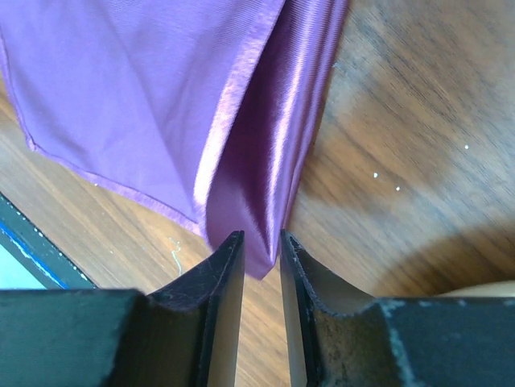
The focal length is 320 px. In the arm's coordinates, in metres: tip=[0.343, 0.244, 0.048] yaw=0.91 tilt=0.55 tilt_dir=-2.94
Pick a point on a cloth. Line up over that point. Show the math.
Cloth: pixel (179, 104)
Going straight down, the gripper lands at: (274, 220)
Error right in the image ≈ -0.058 m
Error up in the image ≈ 0.051 m
Image right, in the arm's axes = (cos(yaw), sin(yaw)) = (cos(0.91), sin(0.91)) = (0.614, 0.790)
Image up, in the arm's axes = (-sin(yaw), cos(yaw)) = (-0.790, 0.614)
Move = error right · image right + error up · image up = -0.058 · (0.614, 0.790) + 0.051 · (-0.790, 0.614) = (-0.076, -0.015) m
New position = tip + move = (0.343, 0.244) + (-0.076, -0.015) = (0.267, 0.229) m
Distance to move = √((-0.076)² + (-0.015)²) = 0.077 m
Already lined up (within 0.02 m)? 0.077 ≥ 0.02, so no
